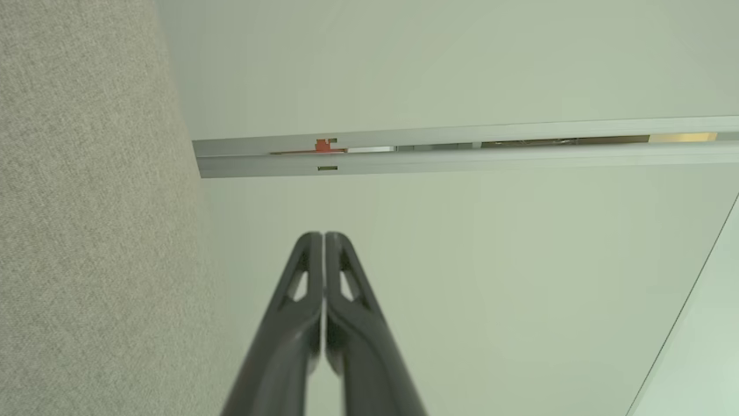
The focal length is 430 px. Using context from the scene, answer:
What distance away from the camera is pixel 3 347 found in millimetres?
154

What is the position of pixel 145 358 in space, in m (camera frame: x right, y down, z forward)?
(-0.153, 0.103, 0.271)

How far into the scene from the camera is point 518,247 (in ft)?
2.83

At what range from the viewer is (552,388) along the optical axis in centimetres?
108.3

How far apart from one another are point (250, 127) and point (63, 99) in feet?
1.67

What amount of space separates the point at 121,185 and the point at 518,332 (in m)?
0.92

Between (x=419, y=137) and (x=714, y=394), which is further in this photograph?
(x=714, y=394)

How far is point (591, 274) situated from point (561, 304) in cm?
8.7

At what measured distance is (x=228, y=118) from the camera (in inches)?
27.13

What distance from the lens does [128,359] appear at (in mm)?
248

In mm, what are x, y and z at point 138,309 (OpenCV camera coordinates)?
(-154, 68, 264)

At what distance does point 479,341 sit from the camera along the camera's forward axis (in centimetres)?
98.6

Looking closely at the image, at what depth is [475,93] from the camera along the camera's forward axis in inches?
27.62

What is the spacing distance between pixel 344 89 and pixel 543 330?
0.69 metres

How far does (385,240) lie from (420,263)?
91 millimetres

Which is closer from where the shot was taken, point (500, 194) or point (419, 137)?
point (419, 137)

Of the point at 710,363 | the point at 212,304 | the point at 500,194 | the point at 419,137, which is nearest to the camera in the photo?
the point at 212,304

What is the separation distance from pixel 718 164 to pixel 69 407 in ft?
3.24

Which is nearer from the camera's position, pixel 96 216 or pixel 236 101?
pixel 96 216

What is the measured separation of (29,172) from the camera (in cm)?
17.3

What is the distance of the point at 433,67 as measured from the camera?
0.68 metres

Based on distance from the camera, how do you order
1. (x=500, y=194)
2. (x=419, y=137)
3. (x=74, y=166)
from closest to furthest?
1. (x=74, y=166)
2. (x=419, y=137)
3. (x=500, y=194)

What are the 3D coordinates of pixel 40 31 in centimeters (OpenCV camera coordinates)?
(-15.8, -8.6, 18.5)
